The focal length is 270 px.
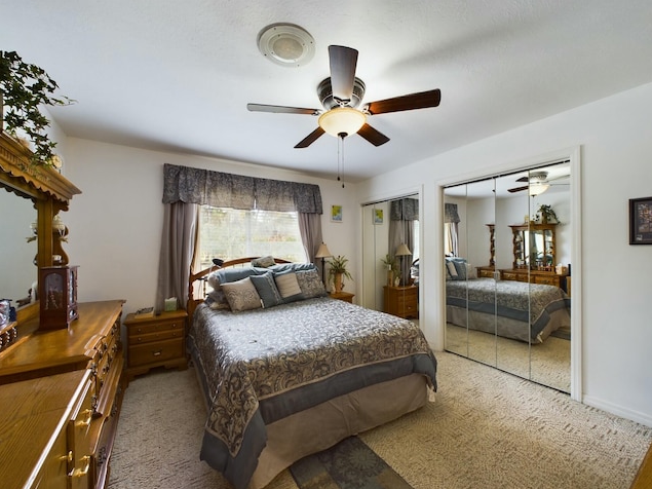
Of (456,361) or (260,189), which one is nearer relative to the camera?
(456,361)

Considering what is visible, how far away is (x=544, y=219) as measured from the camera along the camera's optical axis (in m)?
2.56

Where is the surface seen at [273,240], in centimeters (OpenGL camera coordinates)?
(-77, 5, -394)

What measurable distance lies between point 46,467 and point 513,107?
3249mm

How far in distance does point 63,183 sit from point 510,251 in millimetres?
3914

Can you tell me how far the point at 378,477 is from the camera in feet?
5.13

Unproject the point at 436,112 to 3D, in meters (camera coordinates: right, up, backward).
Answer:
(0.96, 1.14, -2.32)

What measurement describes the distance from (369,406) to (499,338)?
200 centimetres

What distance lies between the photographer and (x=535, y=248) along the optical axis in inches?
104

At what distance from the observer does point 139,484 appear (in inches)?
60.5

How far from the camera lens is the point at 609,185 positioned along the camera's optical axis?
2108mm

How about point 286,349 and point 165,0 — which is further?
point 286,349

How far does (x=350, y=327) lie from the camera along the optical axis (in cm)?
214

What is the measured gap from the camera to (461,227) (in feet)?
10.9

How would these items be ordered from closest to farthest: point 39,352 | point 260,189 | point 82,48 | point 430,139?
point 39,352 < point 82,48 < point 430,139 < point 260,189

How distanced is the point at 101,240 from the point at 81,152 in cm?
94

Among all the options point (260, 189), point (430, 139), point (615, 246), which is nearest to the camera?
point (615, 246)

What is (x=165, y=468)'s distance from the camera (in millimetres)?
1642

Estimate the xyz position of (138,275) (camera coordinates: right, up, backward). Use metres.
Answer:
(-2.15, -0.36, -3.07)

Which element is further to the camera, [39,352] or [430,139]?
[430,139]

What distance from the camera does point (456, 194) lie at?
330 cm

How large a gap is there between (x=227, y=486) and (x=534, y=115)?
362cm

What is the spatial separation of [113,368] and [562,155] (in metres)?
4.19
